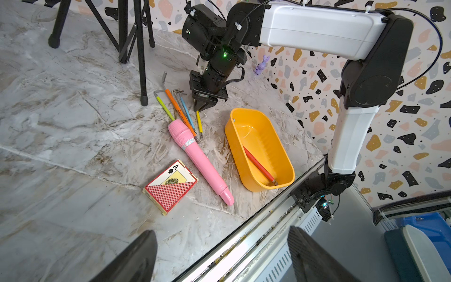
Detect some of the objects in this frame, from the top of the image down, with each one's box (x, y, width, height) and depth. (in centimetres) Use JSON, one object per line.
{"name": "black tripod", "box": [48, 0, 107, 106], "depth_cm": 38.3}
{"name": "purple bunny figurine", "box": [254, 55, 16, 20], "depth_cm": 79.9}
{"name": "yellow plastic bin", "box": [225, 108, 70, 84], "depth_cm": 55.9}
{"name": "pink microphone", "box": [168, 119, 66, 87], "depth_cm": 36.6}
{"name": "playing card box", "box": [142, 160, 56, 55], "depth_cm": 31.0}

